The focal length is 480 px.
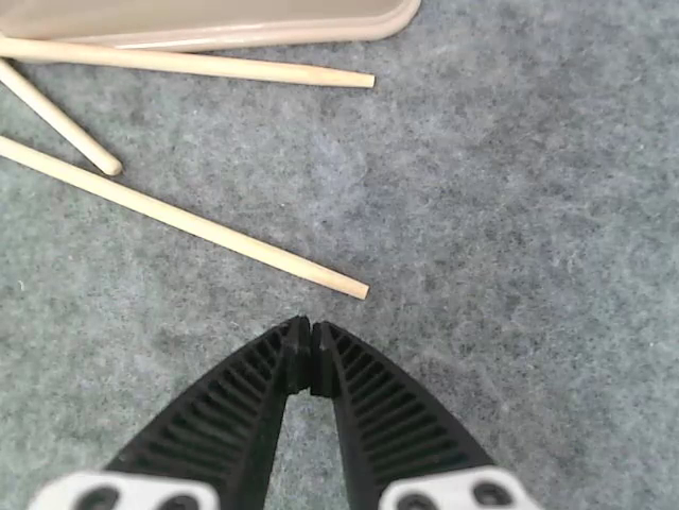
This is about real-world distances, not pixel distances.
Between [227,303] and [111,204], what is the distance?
0.160 feet

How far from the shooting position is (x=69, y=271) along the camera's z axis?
0.147m

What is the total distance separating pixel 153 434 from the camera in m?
0.085

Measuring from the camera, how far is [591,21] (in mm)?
158

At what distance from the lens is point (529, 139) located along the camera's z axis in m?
0.151

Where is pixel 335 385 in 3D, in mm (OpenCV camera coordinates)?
(-3, 30, 109)

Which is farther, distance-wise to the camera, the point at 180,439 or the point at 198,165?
the point at 198,165

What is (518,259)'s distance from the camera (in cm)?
14.5

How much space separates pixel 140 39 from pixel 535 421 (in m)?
0.167

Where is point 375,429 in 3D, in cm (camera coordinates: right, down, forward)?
(0.5, 3.3, 9.0)

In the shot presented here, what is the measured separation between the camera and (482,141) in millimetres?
151

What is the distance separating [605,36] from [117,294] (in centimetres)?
17.5

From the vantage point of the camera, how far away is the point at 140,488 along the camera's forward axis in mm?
70

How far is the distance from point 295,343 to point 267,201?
5.3 cm

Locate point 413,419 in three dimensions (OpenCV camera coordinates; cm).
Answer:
(1.2, 3.1, 9.1)

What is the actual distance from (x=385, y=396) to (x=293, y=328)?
33 mm

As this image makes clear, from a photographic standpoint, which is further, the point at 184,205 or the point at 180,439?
the point at 184,205

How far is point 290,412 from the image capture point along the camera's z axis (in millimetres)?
138

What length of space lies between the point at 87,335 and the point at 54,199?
4.4 cm

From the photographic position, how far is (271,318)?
14.3 centimetres

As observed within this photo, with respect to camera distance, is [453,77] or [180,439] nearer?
[180,439]
